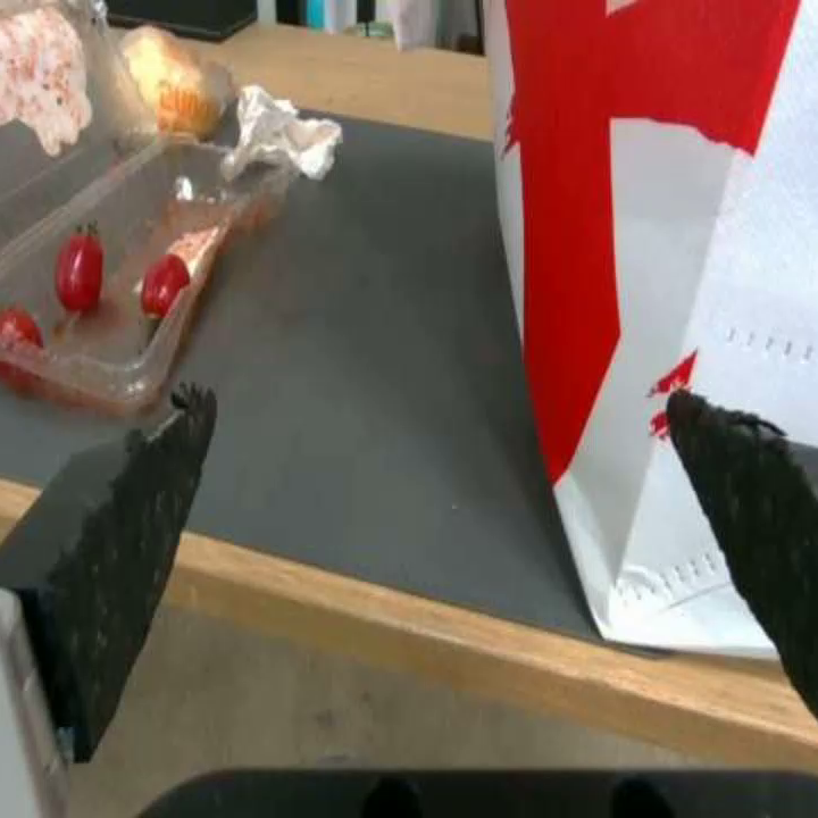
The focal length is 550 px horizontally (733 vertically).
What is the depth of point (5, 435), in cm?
24.3
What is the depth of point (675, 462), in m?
0.172
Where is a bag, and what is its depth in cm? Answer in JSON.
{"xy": [721, 166], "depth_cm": 14.1}
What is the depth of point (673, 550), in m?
0.184
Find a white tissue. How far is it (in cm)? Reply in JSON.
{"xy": [274, 138], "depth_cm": 42.5}
